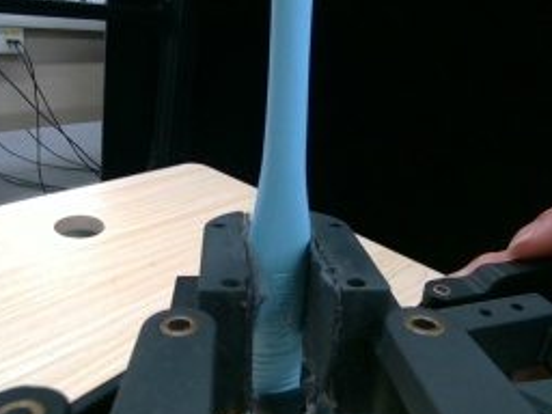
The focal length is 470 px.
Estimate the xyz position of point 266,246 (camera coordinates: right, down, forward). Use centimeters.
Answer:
(-0.2, 0.8, 8.8)

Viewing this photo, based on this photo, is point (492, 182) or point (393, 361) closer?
point (393, 361)

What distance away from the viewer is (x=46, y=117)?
1433 mm

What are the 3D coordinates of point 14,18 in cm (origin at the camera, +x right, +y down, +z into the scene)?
(-71.9, -51.8, 123.0)

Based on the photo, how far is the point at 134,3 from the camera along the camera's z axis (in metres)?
1.179

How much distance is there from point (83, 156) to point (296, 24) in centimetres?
173.4

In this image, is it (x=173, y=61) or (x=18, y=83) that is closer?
(x=173, y=61)

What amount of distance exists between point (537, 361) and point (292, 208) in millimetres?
103

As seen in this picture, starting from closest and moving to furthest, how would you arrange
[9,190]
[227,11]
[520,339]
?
[520,339], [227,11], [9,190]

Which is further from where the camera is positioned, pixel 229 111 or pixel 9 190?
pixel 9 190

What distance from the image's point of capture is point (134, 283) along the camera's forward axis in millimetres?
394

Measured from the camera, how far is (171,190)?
0.583 meters

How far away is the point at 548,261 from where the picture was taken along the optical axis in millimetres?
153

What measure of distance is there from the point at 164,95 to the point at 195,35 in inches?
6.79

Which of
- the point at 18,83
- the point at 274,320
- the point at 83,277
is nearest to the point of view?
the point at 274,320

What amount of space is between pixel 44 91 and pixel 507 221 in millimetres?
1315

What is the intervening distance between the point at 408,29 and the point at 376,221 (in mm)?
385

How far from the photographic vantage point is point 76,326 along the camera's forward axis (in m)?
0.330

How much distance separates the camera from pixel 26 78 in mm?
1352

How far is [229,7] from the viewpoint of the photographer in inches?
44.64

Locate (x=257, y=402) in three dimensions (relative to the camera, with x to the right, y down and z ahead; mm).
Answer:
(-4, 38, 89)

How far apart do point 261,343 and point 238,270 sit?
18 mm

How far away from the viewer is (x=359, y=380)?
3.11 inches
